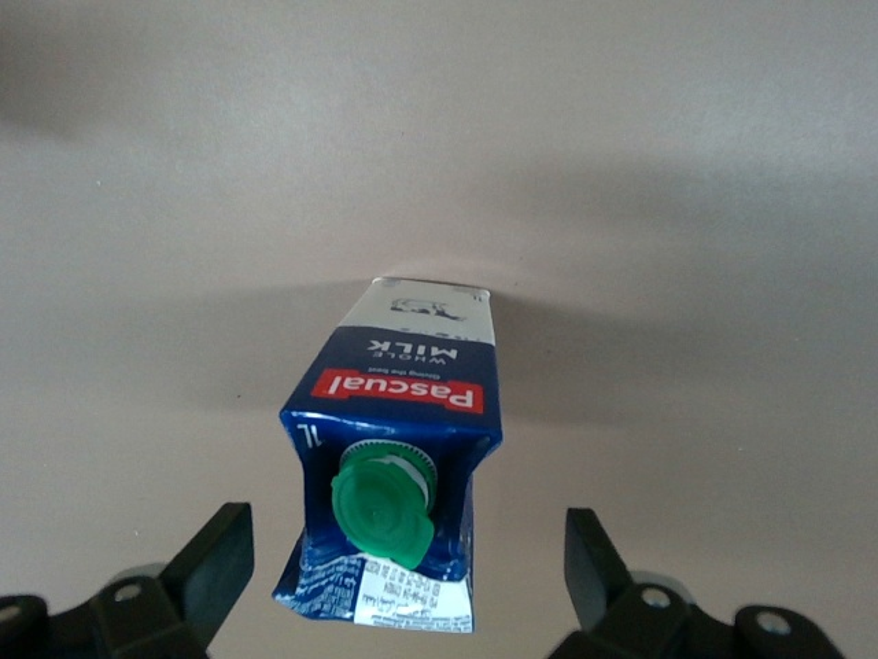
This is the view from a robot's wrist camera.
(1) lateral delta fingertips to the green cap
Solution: left by 0.6 cm
